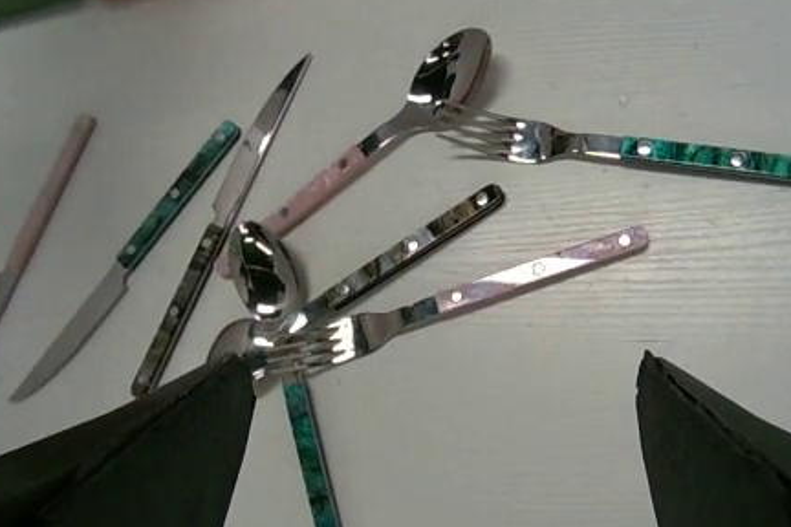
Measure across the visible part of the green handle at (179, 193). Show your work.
Physical size ≈ 11.5 cm
Edges: (121, 267), (234, 125)
Size in the image = √((234 − 121)² + (267 − 125)²) = 181 px
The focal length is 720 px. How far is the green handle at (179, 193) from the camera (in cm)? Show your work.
Distance = focal length × physical size / size in the image = 720 × 11.5 / 181 = 45.7 cm
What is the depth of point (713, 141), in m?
0.367
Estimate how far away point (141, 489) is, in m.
0.101
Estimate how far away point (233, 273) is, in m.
0.415
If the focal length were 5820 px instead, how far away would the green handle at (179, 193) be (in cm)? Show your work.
Distance = focal length × physical size / size in the image = 5820 × 11.5 / 181 = 369.8 cm
